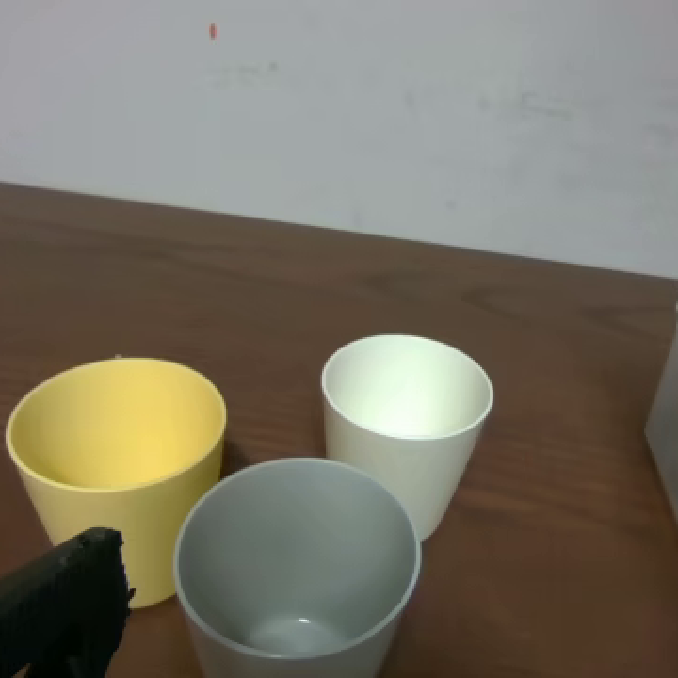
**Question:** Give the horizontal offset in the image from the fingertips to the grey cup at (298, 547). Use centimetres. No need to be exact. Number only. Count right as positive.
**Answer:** -4

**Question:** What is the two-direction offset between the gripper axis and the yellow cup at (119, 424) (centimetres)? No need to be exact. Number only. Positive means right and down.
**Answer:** [-13, 8]

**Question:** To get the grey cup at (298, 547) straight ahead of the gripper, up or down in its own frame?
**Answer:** down

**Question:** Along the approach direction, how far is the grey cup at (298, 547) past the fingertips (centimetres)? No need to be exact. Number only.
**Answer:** 11

